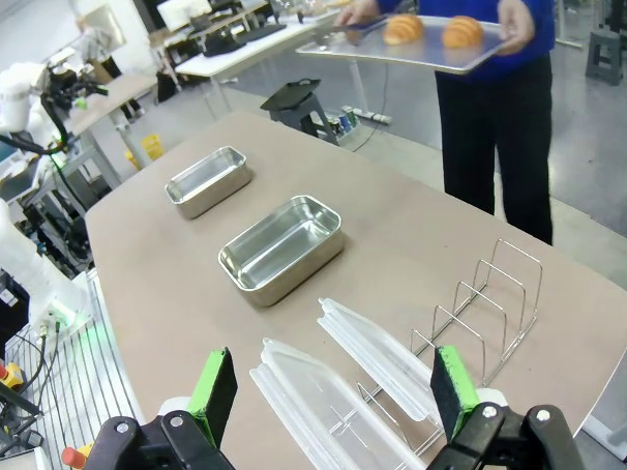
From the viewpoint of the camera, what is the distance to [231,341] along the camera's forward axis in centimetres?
52.8

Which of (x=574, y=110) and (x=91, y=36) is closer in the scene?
(x=574, y=110)

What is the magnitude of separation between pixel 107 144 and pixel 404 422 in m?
4.508

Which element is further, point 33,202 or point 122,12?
point 122,12

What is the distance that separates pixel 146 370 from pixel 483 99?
90.1cm

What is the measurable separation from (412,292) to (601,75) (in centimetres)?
321.8

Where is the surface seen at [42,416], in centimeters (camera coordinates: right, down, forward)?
(-65.8, 44.0, 66.3)

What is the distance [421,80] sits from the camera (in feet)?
9.755

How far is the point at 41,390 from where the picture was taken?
722 millimetres

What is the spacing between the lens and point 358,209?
0.647 meters

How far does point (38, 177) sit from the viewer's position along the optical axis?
6.089 ft

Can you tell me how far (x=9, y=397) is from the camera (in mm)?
496

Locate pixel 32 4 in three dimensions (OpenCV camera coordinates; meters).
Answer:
(-4.131, -3.441, 3.621)

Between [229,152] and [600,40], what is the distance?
10.053ft

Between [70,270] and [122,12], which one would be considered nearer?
[70,270]

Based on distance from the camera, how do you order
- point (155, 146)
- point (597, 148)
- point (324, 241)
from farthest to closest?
point (155, 146) > point (597, 148) > point (324, 241)

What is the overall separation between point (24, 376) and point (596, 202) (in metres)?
2.430

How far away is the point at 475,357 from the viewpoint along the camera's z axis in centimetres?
40.1

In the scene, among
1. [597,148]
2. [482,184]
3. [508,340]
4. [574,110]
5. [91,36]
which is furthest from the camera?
[91,36]

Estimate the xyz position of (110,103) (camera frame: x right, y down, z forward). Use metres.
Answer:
(-1.407, -0.923, 2.225)

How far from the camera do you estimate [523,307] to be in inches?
16.67

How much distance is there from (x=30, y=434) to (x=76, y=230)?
2.054m

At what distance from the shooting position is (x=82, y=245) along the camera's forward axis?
2.317 meters
